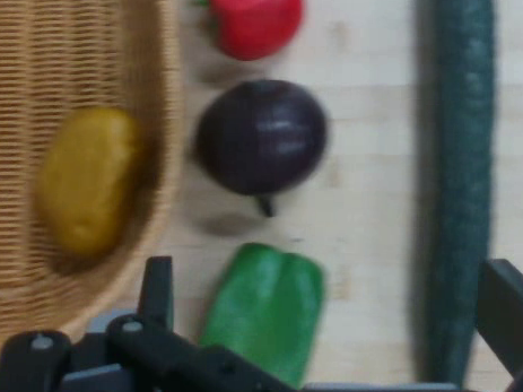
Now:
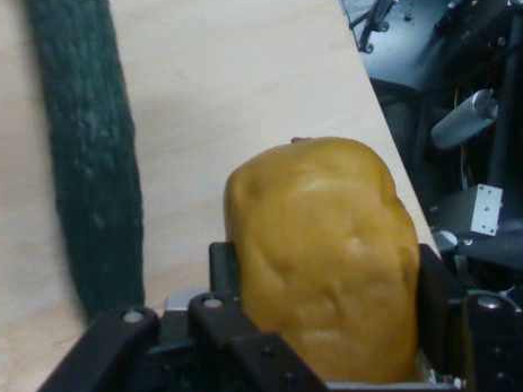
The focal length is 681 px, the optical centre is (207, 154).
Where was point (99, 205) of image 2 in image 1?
[461, 288]
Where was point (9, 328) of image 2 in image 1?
[361, 348]
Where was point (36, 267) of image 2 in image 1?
[388, 313]
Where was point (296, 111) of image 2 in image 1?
out of view
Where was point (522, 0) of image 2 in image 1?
out of view
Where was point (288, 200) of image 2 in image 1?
out of view
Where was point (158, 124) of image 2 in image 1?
[500, 240]
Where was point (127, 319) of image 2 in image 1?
on the gripper
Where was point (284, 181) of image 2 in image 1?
out of view
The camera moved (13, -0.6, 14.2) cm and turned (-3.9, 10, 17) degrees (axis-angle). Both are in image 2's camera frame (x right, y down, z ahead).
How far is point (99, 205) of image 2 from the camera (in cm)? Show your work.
In image 1: (461, 288)
Lens distortion: small
Corrected for the turn = (461, 288) rotated by (3.9, -10, -17) degrees = (352, 177)
Shift in x = 352 - 99 = 253 px
Pixels from centre = 352 - 207 = 145 px
Depth = (focal length · move right - pixels from centre · move ahead) / shift = (681 · 13 - 145 · 14.2) / 253 = (8853 - 2059) / 253 = 6794 / 253 = 26.9 cm
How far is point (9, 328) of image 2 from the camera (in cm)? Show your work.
In image 1: (361, 348)
Lens distortion: small
Corrected for the turn = (361, 348) rotated by (3.9, -10, -17) degrees = (281, 261)
Shift in x = 281 - 9 = 272 px
Pixels from centre = 281 - 207 = 74 px
Depth = (focal length · move right - pixels from centre · move ahead) / shift = (681 · 13 - 74 · 14.2) / 272 = (8853 - 1050.8) / 272 = 7802.2 / 272 = 28.7 cm
